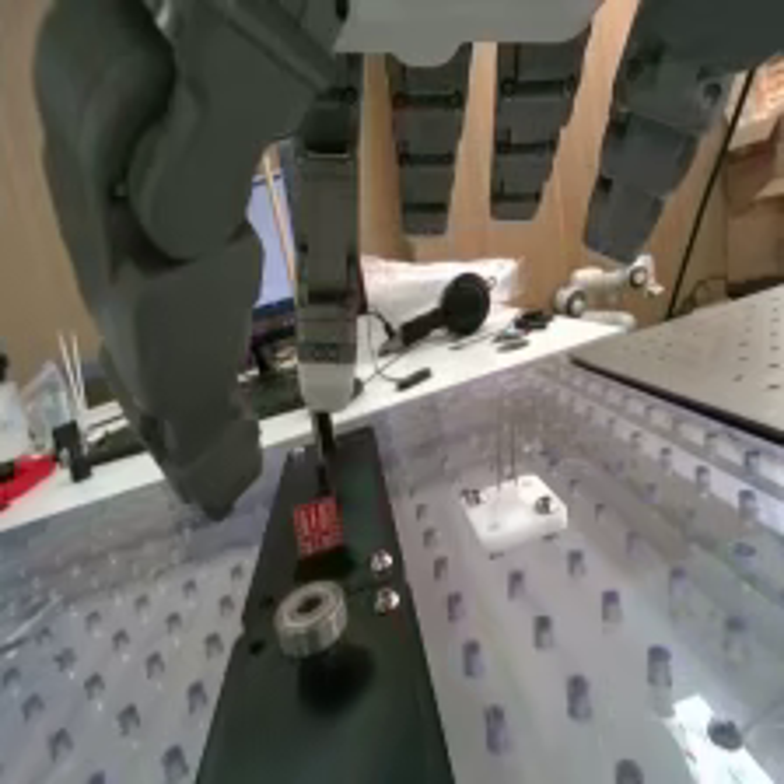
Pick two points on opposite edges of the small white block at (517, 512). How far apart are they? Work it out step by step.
Real size ≈ 3.9 cm
Edges: (473, 527), (559, 498)
Apparent size = sqrt((559 - 473)^2 + (527 - 498)^2) = 91 px
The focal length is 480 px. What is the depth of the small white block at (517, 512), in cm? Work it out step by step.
Depth = focal length * real size / apparent size = 480 * 3.9 / 91 = 20.6 cm
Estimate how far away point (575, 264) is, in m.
2.705
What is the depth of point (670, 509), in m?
0.197
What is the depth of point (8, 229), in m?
2.449
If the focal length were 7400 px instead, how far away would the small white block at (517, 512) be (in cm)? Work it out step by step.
Depth = focal length * real size / apparent size = 7400 * 3.9 / 91 = 317.1 cm
